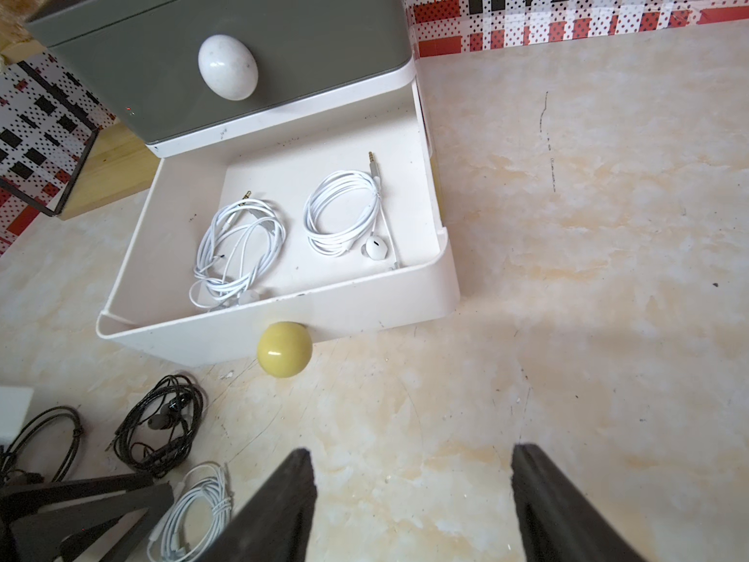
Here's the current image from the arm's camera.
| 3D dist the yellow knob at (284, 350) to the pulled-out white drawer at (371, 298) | 5.3 centimetres |
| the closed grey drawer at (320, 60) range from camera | 19.3 centimetres |
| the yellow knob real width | 2.8 centimetres |
